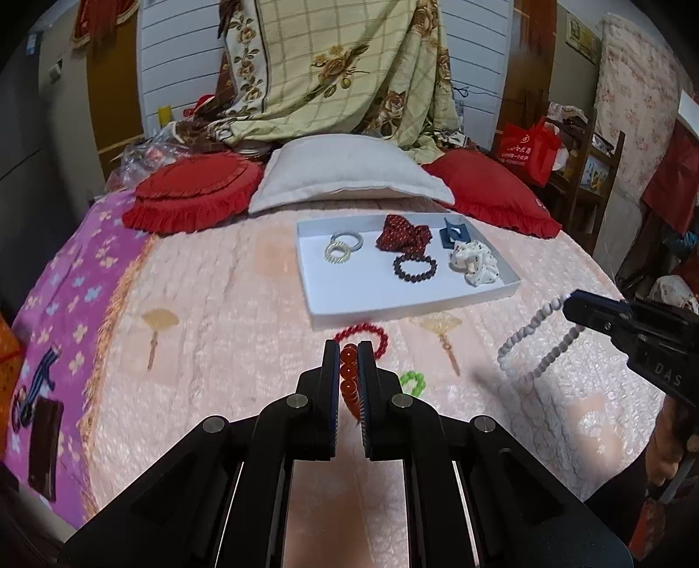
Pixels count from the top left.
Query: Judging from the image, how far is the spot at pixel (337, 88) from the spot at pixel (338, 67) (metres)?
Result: 0.090 metres
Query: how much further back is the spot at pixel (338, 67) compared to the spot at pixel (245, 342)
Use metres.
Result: 0.451 metres
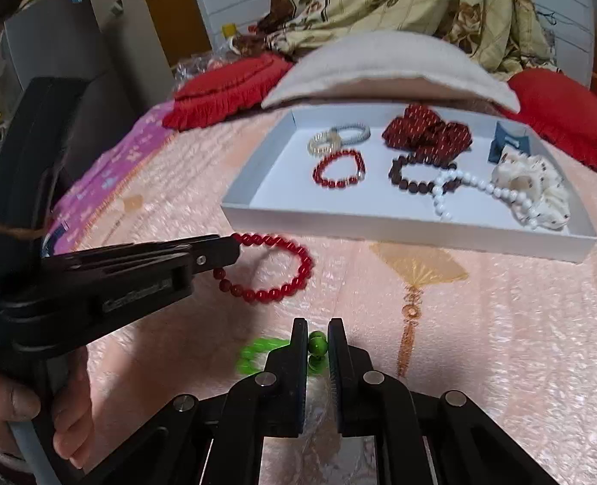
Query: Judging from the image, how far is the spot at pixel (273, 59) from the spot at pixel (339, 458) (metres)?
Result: 0.643 metres
